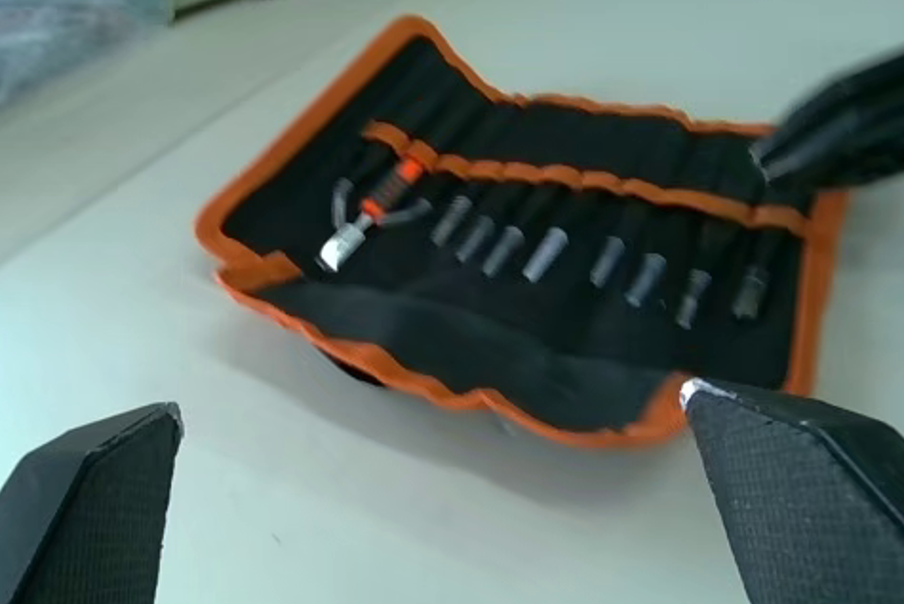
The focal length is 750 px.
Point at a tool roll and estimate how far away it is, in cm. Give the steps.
Location: (545, 258)
Edges: (259, 159), (817, 332)
Span in the image = sqrt((817 - 259)**2 + (332 - 159)**2) = 584 px
Actual span ~ 20.0 cm
Distance from the camera = focal length * actual span / span in the image = 750 * 20.0 / 584 = 25.7 cm
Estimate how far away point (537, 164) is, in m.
0.30
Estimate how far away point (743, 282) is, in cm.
23.4
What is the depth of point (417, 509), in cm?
18.7
